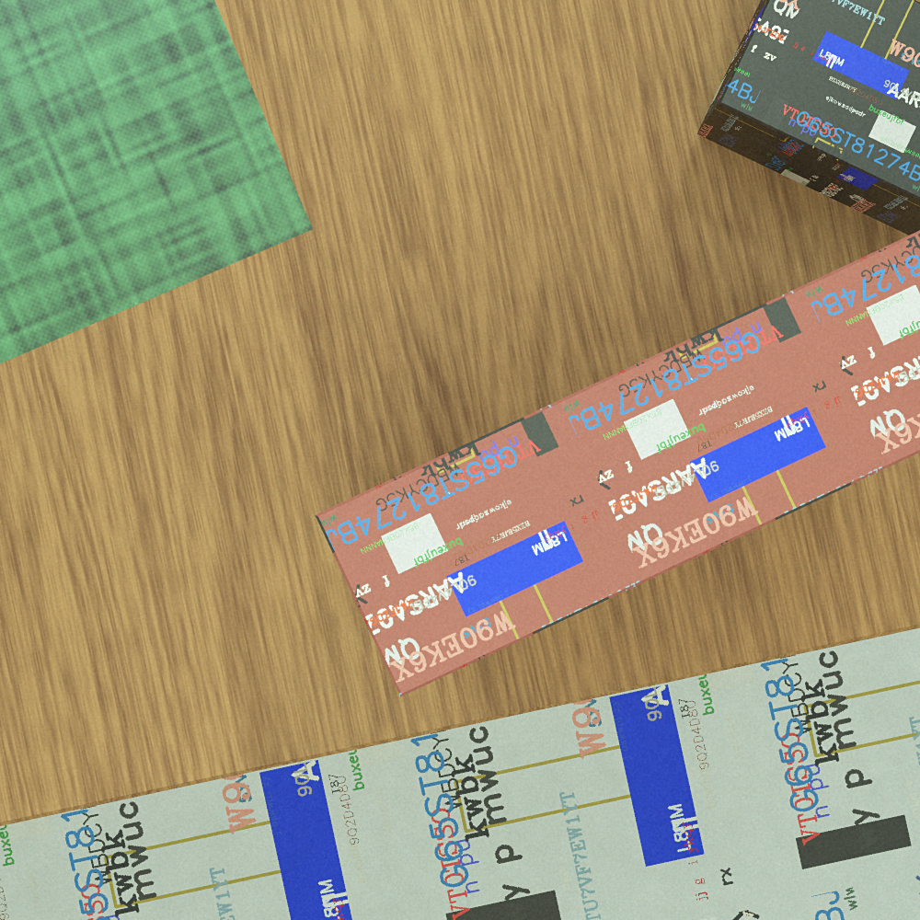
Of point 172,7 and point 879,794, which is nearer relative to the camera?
point 172,7

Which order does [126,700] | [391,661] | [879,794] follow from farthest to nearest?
[879,794], [126,700], [391,661]

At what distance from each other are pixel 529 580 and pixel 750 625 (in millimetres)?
284

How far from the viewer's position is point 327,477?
766 mm

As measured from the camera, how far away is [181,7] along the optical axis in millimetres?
767

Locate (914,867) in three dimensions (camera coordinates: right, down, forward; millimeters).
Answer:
(389, 348, 1521)

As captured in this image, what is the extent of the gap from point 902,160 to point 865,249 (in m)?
0.07

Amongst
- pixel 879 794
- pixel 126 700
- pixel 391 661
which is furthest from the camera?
pixel 879 794

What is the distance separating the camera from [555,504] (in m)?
0.51

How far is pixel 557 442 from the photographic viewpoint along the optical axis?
50.5 centimetres

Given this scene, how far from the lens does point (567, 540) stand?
50.5cm

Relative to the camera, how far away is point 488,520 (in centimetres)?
50.5

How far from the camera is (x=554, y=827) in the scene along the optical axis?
152.1 cm

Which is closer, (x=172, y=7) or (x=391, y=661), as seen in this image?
(x=391, y=661)

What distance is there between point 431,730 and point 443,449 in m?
0.12

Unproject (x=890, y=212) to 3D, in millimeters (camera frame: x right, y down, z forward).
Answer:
(179, -103, 742)

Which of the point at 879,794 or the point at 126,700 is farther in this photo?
the point at 879,794

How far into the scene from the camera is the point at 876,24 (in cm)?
70.2

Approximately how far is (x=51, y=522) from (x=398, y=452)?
0.15 meters

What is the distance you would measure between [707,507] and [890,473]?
286 mm

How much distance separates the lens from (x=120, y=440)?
0.77 metres

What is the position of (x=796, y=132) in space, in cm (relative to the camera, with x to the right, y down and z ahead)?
(13.3, -12.9, 70.2)

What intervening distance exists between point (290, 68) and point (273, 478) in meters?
0.18
